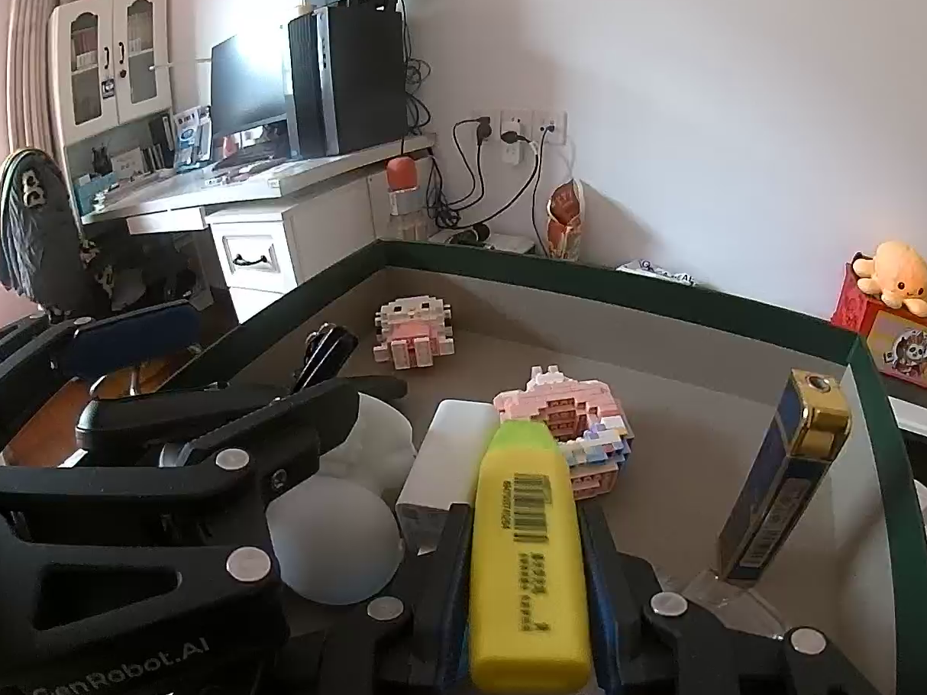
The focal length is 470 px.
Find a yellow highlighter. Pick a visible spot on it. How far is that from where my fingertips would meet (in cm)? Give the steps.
Where the fingertips would meet: pixel (525, 532), depth ~ 12.9 cm
Yellow highlighter: pixel (528, 638), depth ~ 7.9 cm
Ahead = object depth - fingertip depth = 7.9 - 12.9 = -5.0 cm
Right of the fingertips ~ 0.0 cm
Down from the fingertips ~ 0.7 cm
Straight-line distance = sqrt(ahead**2 + right**2 + down**2) = sqrt((-5.0)**2 + 0.0**2 + 0.7**2) = 5.0 cm
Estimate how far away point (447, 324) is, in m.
0.266
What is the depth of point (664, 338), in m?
0.234
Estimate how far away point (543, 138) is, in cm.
103.3
